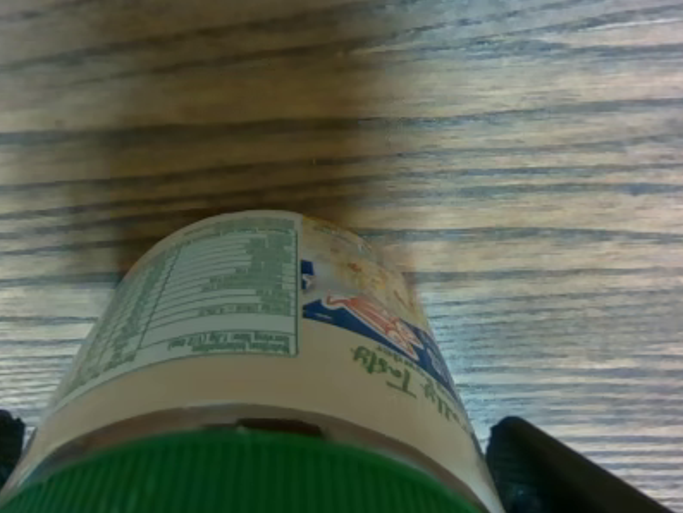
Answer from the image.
If you spun the picture half a turn, which of the jar at pixel (260, 336) or the green lid at pixel (239, 491) would sit higher in the frame? -> the green lid
If detections are sorted by top-left-origin y in descending order, which comes first, the green lid at pixel (239, 491) or the jar at pixel (260, 336)? -> the green lid
